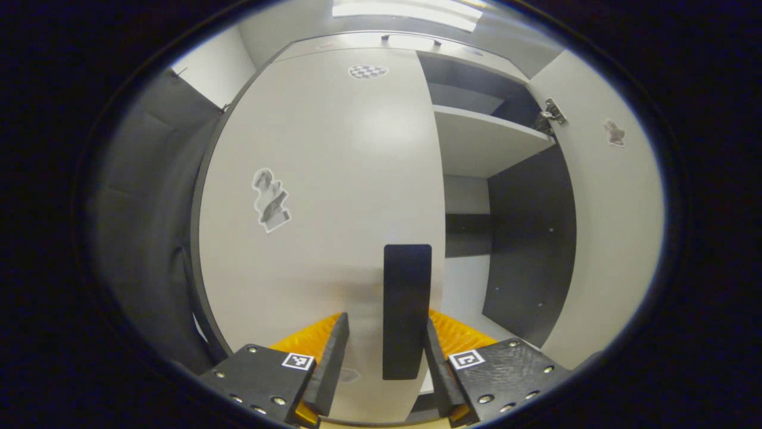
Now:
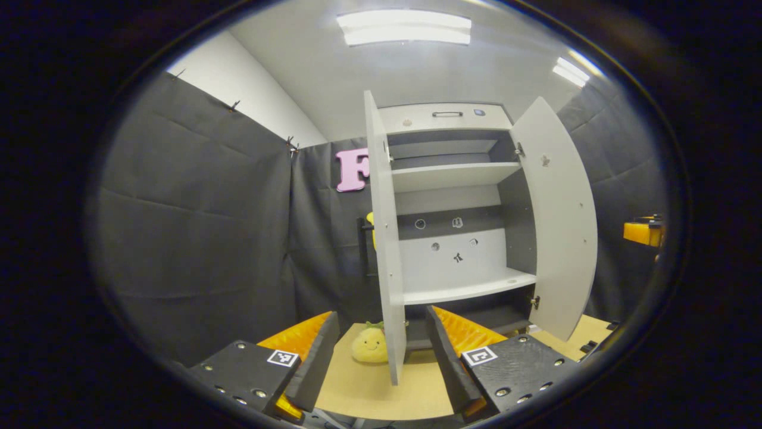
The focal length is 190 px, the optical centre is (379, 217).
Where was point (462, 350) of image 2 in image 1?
on the gripper
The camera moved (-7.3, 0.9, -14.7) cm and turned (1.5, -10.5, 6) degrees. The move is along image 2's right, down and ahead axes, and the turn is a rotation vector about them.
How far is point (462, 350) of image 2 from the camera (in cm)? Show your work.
Same point in image 1: it moves with the camera, so can't triangulate
Depth: about 6.8 cm
